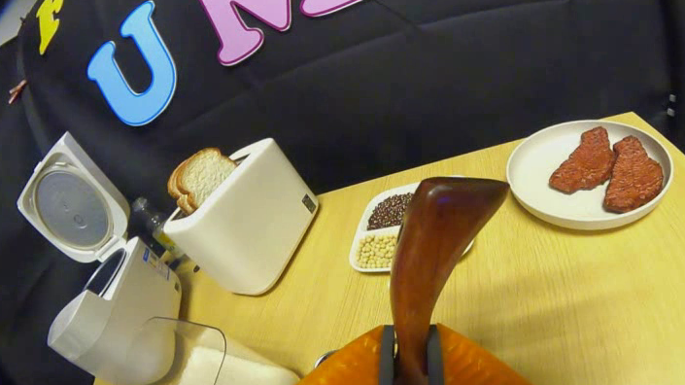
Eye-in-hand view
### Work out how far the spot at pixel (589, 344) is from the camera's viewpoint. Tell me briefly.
5.7 inches from the camera.

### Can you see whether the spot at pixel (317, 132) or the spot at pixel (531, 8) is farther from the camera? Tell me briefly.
Farther: the spot at pixel (317, 132)

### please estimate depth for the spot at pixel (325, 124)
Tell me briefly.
The spot at pixel (325, 124) sits about 24.0 inches away.

